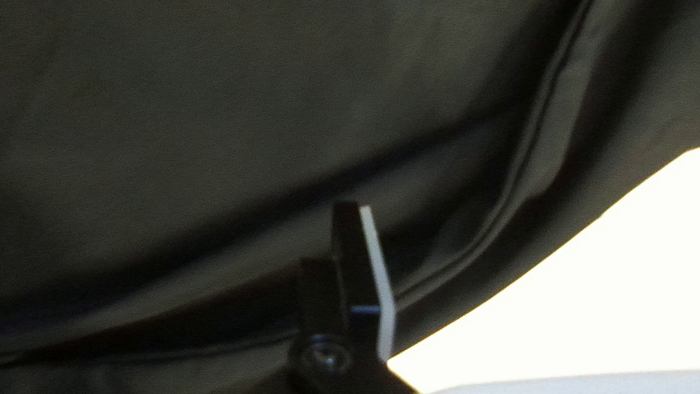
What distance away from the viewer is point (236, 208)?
10.41 inches

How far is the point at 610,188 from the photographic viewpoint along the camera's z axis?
0.236m

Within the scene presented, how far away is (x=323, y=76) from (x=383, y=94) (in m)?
0.023

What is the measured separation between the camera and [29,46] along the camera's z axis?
0.792ft

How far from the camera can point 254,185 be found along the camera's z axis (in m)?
0.261

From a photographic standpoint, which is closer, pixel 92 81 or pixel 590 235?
pixel 92 81

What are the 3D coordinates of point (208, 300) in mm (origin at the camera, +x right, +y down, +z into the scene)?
(-60, 44, 274)

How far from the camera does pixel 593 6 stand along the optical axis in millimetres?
230

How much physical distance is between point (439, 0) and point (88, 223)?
0.535 feet

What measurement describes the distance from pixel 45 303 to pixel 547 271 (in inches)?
8.45

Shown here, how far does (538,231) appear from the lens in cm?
24.8

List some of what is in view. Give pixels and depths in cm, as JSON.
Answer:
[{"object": "shirt", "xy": [115, 134], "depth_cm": 25.4}]

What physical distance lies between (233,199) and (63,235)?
0.251ft

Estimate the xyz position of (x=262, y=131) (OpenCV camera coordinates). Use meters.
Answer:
(-0.034, -0.025, 0.253)

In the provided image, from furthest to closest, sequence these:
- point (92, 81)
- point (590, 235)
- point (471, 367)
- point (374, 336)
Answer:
point (471, 367) > point (590, 235) > point (92, 81) > point (374, 336)

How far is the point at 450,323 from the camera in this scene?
0.263 metres

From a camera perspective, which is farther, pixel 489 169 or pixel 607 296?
pixel 607 296

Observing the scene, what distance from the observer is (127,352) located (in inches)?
11.20
